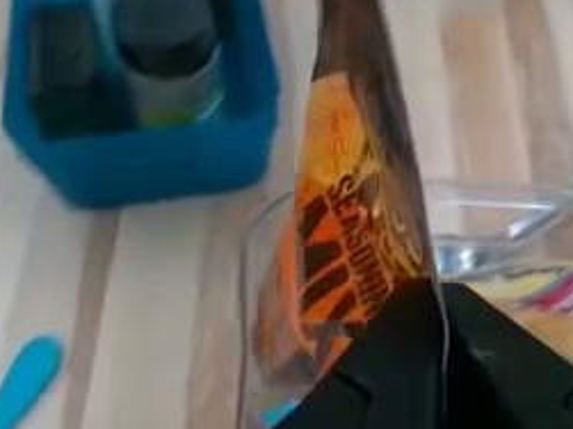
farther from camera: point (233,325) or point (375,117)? point (233,325)
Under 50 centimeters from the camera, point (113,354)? Yes
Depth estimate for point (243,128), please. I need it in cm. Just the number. 35
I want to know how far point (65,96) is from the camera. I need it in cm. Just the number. 34
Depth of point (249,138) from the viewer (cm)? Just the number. 36
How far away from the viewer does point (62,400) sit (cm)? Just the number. 35
